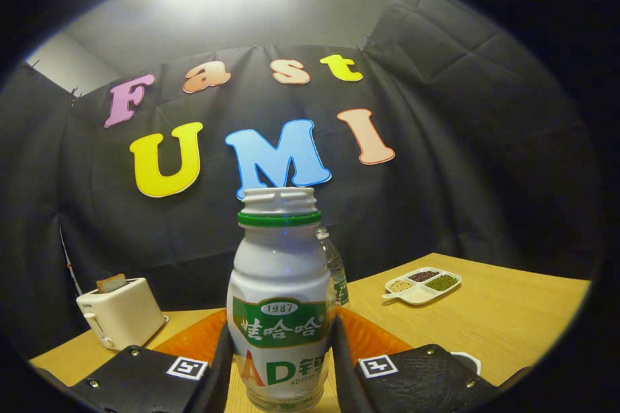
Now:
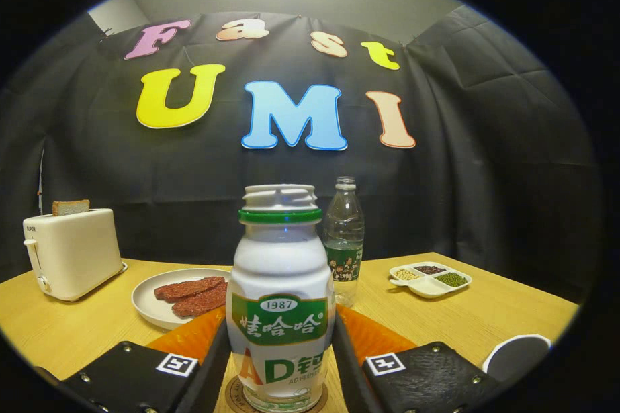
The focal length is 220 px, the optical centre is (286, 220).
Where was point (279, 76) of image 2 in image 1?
[253, 121]
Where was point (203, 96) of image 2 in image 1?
[191, 158]
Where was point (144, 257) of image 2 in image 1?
[179, 308]
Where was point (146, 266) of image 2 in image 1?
[185, 316]
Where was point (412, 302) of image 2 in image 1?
[402, 311]
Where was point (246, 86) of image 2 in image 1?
[227, 140]
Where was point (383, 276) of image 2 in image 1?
[379, 290]
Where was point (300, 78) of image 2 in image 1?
[272, 117]
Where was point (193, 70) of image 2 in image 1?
[174, 133]
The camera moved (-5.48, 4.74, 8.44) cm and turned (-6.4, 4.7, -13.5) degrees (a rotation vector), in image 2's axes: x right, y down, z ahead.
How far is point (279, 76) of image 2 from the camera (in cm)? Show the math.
Match in image 1: (253, 121)
Lens distortion: too large to triangulate
Estimated depth ~ 62.6 cm
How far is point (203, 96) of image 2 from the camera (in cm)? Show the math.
Match in image 1: (191, 158)
Lens distortion: too large to triangulate
Estimated depth ~ 57.7 cm
